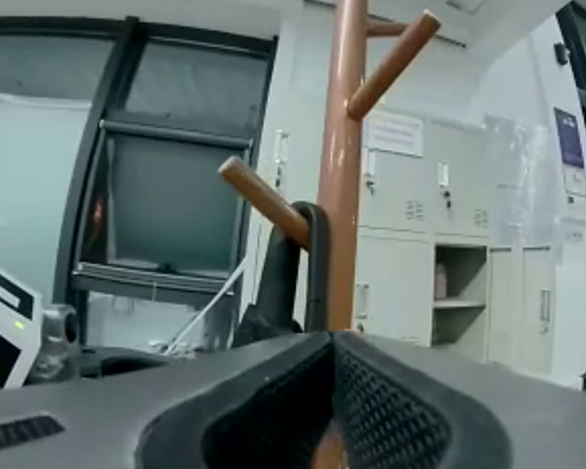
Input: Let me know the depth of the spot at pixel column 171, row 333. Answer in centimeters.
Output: Along the camera's viewing axis, the spot at pixel column 171, row 333 is 161.5 centimeters out.
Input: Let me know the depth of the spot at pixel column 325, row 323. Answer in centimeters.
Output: Along the camera's viewing axis, the spot at pixel column 325, row 323 is 18.9 centimeters out.
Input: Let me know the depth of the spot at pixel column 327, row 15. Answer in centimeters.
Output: Along the camera's viewing axis, the spot at pixel column 327, row 15 is 144.7 centimeters out.
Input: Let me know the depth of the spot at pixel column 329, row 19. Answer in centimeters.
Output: Along the camera's viewing axis, the spot at pixel column 329, row 19 is 144.8 centimeters out.
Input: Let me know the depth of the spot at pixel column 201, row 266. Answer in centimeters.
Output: Along the camera's viewing axis, the spot at pixel column 201, row 266 is 171.9 centimeters out.
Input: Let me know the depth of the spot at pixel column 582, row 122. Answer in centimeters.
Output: Along the camera's viewing axis, the spot at pixel column 582, row 122 is 168.7 centimeters out.
